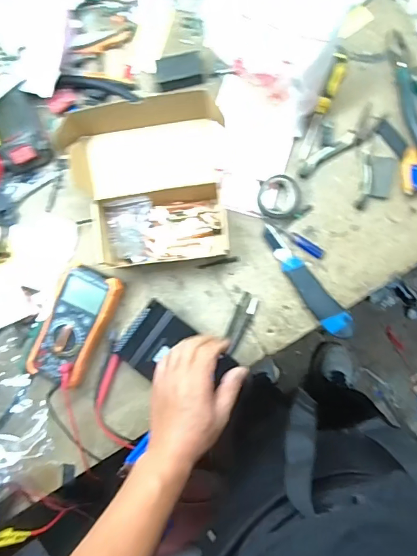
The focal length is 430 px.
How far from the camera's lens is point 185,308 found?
64.8 centimetres

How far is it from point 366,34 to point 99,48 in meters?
0.41

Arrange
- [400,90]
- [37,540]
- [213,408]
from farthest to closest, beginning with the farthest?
[37,540] → [400,90] → [213,408]

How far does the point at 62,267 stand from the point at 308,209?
38.3cm

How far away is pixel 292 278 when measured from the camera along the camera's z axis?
0.62 meters

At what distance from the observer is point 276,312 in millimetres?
634

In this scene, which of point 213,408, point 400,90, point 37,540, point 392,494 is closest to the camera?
point 392,494

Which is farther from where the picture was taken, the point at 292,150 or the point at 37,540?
the point at 37,540

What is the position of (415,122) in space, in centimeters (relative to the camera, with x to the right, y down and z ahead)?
(28.9, -21.8, 59.8)

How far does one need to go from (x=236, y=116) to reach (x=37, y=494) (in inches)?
25.45

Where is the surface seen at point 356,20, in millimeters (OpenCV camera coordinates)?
(222, -387, 642)

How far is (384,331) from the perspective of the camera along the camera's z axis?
4.294 ft

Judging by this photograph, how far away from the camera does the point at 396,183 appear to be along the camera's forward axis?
618 millimetres

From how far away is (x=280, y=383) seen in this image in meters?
1.32

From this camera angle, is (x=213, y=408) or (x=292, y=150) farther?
(x=292, y=150)

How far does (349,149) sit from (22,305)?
53.6 cm

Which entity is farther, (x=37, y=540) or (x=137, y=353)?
(x=37, y=540)

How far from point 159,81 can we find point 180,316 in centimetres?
36.0

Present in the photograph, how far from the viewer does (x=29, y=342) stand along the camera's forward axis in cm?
65.4

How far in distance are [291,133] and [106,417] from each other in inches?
19.79

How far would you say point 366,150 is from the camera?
0.62 meters

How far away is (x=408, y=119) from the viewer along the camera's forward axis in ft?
1.97

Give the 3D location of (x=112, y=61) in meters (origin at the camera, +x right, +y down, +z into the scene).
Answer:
(-0.150, -0.338, 0.668)
